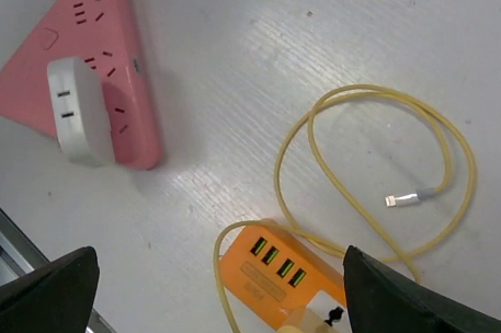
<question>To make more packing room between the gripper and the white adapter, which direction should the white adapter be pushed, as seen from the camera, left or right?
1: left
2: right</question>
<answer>1: left</answer>
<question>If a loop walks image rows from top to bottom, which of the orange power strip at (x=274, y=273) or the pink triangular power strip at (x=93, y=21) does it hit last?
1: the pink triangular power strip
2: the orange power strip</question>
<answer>2: the orange power strip</answer>
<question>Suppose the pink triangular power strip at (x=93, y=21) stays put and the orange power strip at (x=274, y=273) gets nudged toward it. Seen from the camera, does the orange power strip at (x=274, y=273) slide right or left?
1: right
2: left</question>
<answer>2: left</answer>
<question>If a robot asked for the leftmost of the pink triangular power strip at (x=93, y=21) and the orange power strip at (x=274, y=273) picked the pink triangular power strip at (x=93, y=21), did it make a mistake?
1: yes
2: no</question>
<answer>2: no</answer>
